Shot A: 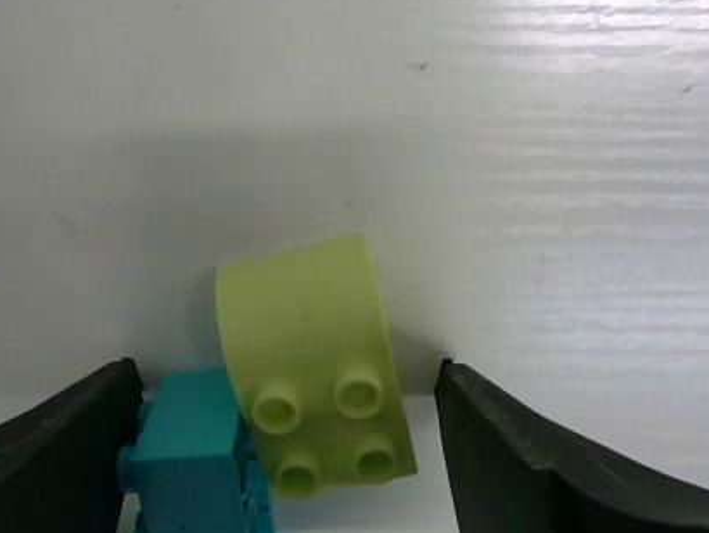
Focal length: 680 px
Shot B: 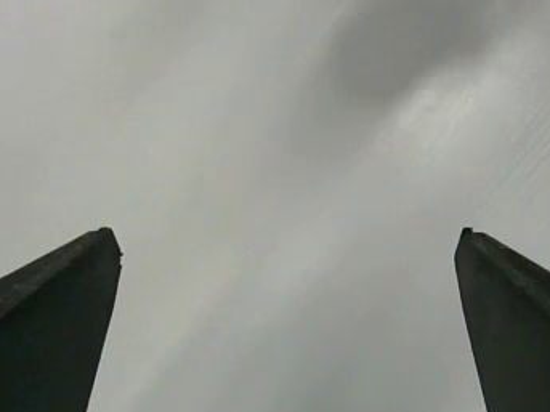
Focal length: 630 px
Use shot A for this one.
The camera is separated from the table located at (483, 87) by 12.8 centimetres.
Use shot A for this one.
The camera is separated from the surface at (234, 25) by 12.2 centimetres.
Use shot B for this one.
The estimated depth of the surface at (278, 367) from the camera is 36.3 centimetres.
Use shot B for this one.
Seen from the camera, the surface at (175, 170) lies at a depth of 36.7 centimetres.
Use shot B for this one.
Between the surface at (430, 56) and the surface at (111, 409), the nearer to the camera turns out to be the surface at (430, 56).
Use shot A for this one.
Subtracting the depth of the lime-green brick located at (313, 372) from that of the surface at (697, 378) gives 3.3 centimetres.
